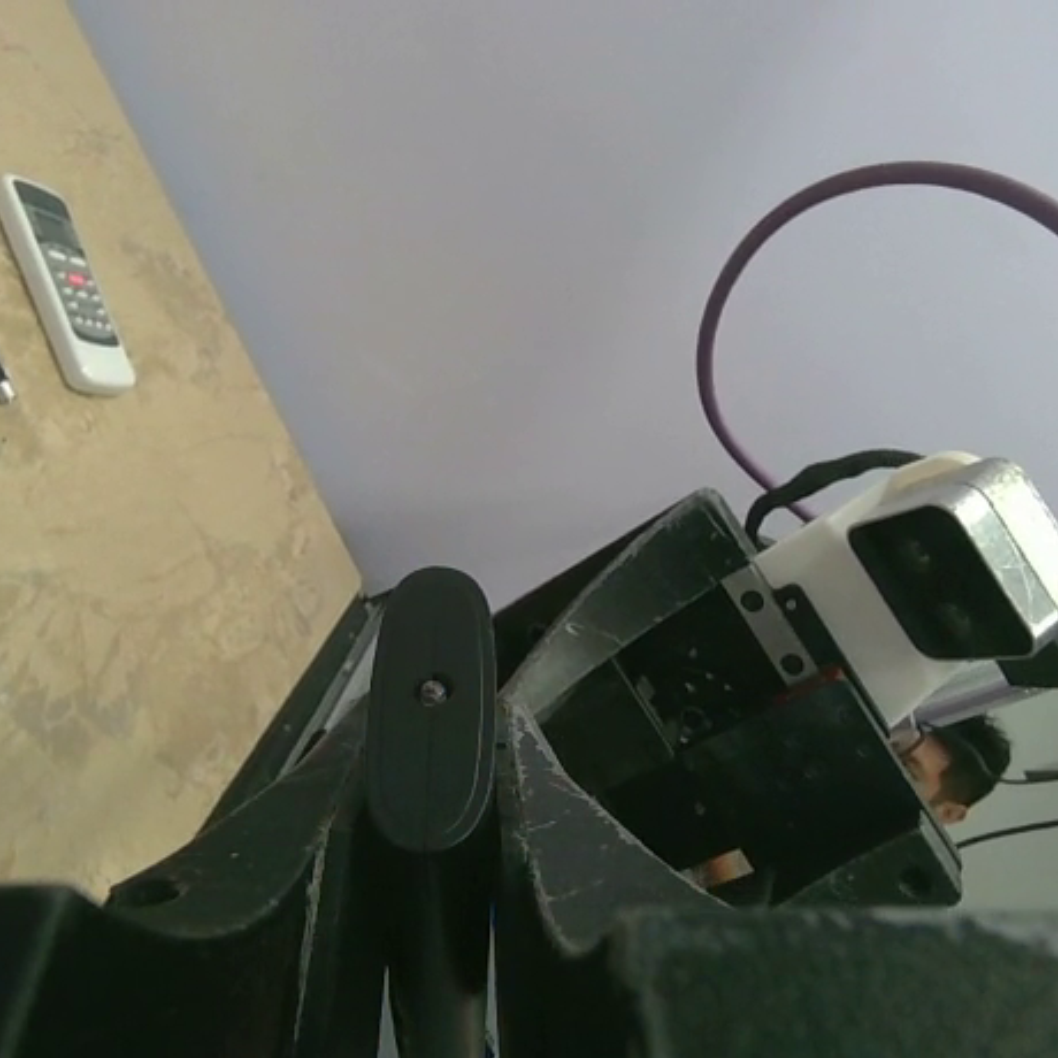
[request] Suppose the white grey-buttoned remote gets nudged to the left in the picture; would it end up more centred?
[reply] No
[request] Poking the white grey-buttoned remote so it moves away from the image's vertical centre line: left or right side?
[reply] Right
